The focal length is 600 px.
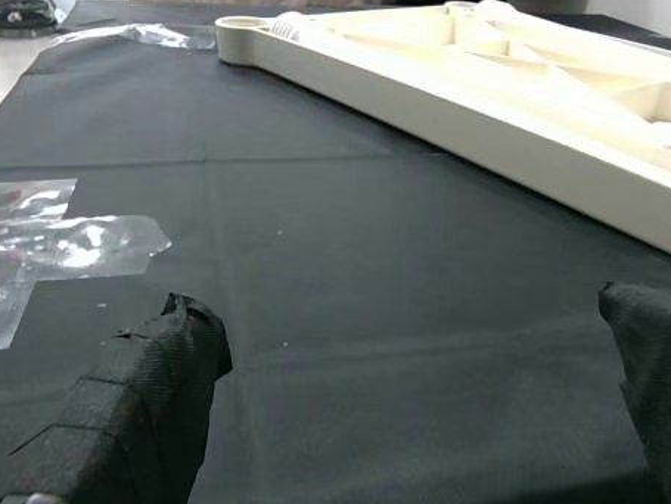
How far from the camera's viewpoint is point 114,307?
253mm

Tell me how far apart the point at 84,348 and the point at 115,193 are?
13.7cm

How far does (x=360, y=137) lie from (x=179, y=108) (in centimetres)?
14.7

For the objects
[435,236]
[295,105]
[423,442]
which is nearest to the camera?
[423,442]

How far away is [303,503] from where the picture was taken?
17.0 centimetres

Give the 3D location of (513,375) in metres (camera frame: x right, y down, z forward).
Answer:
(0.067, 0.046, 0.220)

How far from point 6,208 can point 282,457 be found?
22.3 centimetres

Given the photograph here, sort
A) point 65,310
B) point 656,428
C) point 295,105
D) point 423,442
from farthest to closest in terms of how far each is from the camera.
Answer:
point 295,105, point 65,310, point 423,442, point 656,428

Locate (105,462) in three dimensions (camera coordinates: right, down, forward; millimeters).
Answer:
(-24, 22, 66)

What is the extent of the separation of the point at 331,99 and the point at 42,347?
34.6 centimetres

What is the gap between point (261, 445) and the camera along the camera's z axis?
0.189 meters

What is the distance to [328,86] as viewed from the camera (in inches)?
20.02

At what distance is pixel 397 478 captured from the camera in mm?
178

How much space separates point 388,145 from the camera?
1.406ft

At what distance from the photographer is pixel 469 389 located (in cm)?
21.2

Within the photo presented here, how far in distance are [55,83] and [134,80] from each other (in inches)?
2.43

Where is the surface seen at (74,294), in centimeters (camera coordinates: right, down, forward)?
(-10.8, 1.8, 26.0)

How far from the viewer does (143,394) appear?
75 millimetres

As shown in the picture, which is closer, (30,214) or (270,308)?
(270,308)

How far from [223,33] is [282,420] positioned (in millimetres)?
479

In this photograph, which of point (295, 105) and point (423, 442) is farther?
point (295, 105)

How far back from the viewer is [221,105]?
48.8 cm
